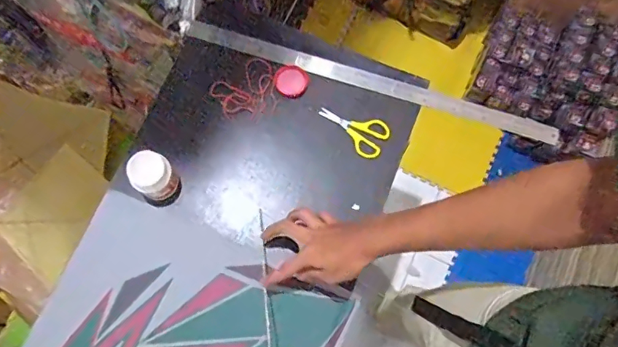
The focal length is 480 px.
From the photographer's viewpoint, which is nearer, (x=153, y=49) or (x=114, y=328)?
(x=114, y=328)

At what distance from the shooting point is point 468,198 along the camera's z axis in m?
0.51

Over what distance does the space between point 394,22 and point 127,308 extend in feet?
4.34

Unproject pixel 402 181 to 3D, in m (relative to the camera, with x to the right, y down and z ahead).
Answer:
(0.291, 0.024, 1.490)

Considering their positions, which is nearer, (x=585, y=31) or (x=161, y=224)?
(x=161, y=224)

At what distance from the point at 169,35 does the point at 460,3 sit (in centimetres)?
98.0

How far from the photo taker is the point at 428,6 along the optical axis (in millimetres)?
1504

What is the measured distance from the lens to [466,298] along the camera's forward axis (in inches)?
24.00

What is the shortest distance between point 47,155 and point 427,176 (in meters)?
1.18

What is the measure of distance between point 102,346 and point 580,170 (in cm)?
63.7

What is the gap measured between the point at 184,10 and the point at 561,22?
3.852 ft

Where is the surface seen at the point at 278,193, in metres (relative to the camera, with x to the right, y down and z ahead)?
(-0.047, 0.031, 0.733)

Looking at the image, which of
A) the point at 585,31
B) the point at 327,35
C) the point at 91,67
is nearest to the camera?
the point at 91,67

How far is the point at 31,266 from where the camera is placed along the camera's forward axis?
139.6 centimetres

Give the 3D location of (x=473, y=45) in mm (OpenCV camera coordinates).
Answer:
(558, -436, 1611)

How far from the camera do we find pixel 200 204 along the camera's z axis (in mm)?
731

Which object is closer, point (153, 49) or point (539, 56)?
point (153, 49)

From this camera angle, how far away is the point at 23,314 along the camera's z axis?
134.2cm

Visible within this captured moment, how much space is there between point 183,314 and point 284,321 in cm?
14.6

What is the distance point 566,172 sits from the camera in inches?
17.33

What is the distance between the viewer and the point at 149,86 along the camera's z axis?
1.00 metres

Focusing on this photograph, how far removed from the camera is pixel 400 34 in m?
1.69

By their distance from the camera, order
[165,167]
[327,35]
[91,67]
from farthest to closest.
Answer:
[327,35]
[91,67]
[165,167]
